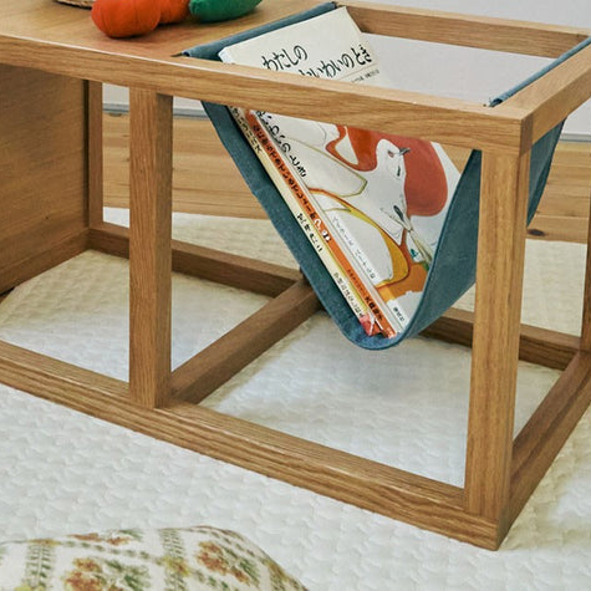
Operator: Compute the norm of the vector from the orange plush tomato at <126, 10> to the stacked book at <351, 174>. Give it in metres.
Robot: 0.2 m
